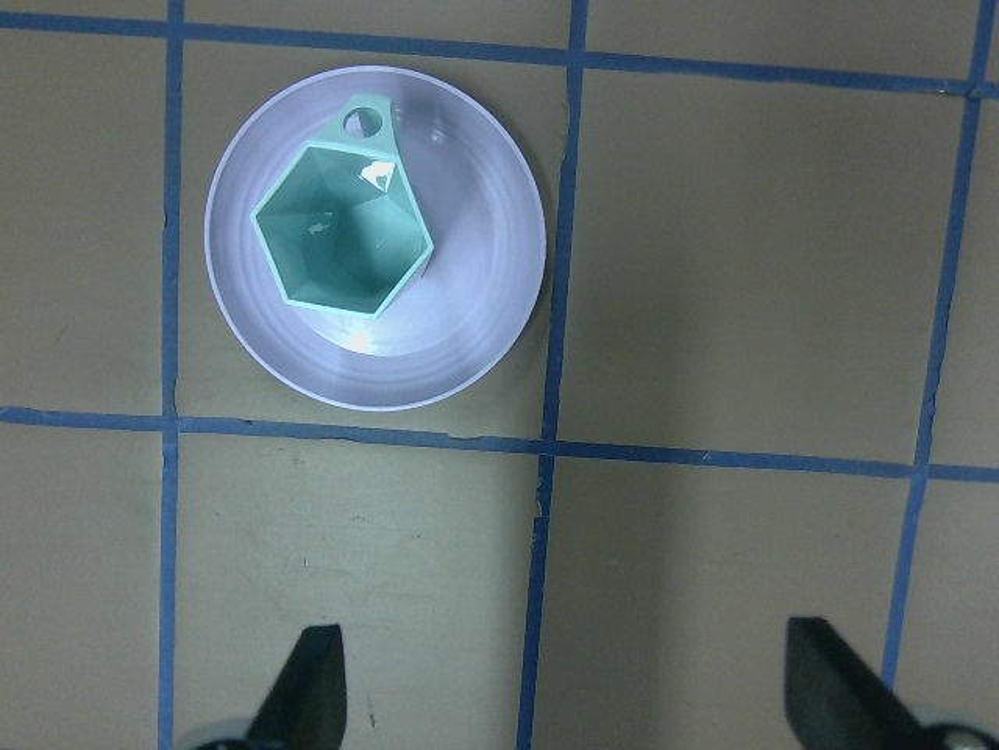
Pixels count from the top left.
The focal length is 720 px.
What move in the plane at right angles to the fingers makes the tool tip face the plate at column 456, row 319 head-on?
Left: 4.4 cm / up: 6.0 cm.
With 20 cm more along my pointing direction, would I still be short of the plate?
Yes.
